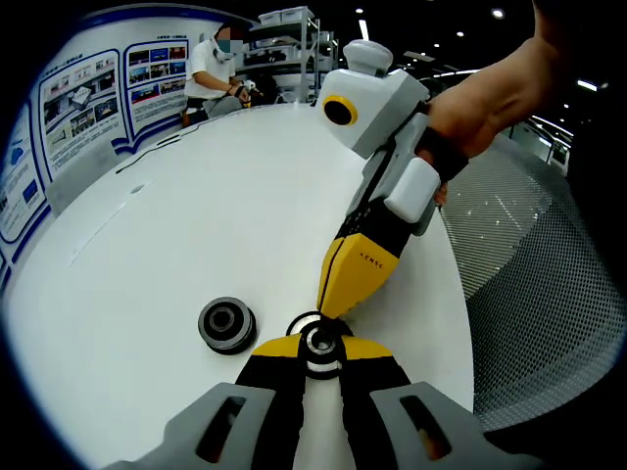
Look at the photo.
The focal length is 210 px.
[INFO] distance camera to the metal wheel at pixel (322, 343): 12.1 cm.
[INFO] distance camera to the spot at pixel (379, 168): 13.7 cm.
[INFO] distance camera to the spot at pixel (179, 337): 12.8 cm.
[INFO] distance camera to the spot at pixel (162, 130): 163.0 cm.
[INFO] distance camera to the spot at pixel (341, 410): 9.8 cm.
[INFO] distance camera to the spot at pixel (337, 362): 10.8 cm.
